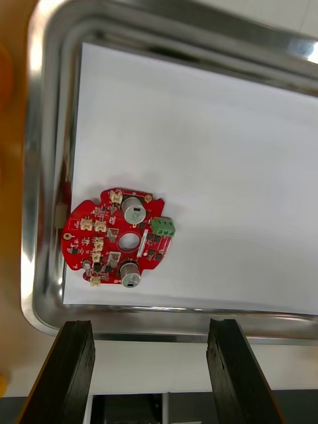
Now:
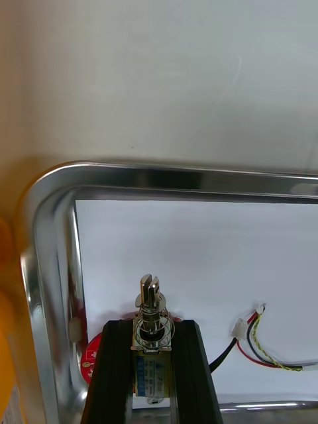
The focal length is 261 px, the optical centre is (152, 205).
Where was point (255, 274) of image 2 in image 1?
[239, 162]
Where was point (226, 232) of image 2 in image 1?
[220, 109]
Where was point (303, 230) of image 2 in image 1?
[285, 121]
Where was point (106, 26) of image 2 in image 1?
out of view
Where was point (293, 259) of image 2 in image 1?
[274, 151]
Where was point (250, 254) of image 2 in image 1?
[237, 138]
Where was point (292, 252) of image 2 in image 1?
[274, 142]
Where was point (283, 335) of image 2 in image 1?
[255, 235]
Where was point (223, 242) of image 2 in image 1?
[216, 120]
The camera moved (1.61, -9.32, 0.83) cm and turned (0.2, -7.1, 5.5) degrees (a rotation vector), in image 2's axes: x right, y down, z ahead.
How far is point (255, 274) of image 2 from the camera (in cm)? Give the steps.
Same point in image 1: (239, 162)
Lens distortion: small
Without the rotation = (239, 162) rotated by (-0.2, 7.1, -5.5) degrees = (272, 151)
Disparity in y = 151 - 274 = -123 px
Pixels from centre = 151 - 205 = -54 px
Depth = (focal length * move down - pixels from centre * move ahead) / disparity = (261 * (-9.32) - (-54) * 0.83) / (-123) = (-2432.52 - (-44.82)) / (-123) = -2387.7 / (-123) = 19.4 cm
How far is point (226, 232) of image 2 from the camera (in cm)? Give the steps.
Same point in image 1: (220, 109)
Lens distortion: small
Without the rotation = (220, 109) rotated by (-0.2, 7.1, -5.5) degrees = (246, 98)
Disparity in y = 98 - 232 = -134 px
Pixels from centre = 98 - 205 = -107 px
Depth = (focal length * move down - pixels from centre * move ahead) / disparity = (261 * (-9.32) - (-107) * 0.83) / (-134) = (-2432.52 - (-88.81)) / (-134) = -2343.71 / (-134) = 17.5 cm
